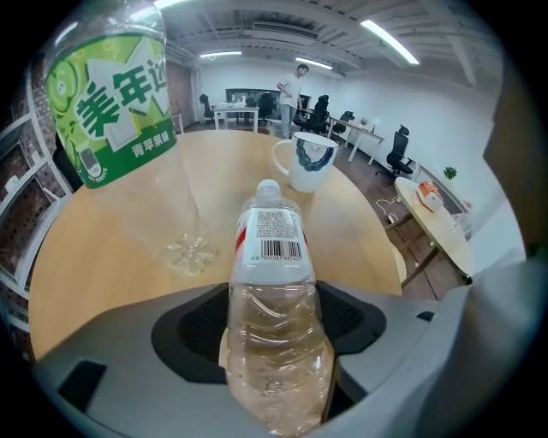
Which is the more distant of the surface at (307, 124) and the surface at (333, 183)?
It would be the surface at (307, 124).
Which of the surface at (302, 207) and the surface at (248, 141) is at the front, depth-wise?
It's the surface at (302, 207).
I'd like the distance from the camera to the surface at (247, 171).
The surface at (247, 171) sits about 10 in away.
How far off is the surface at (228, 206) from whoever took this picture?
About 7 in from the camera.
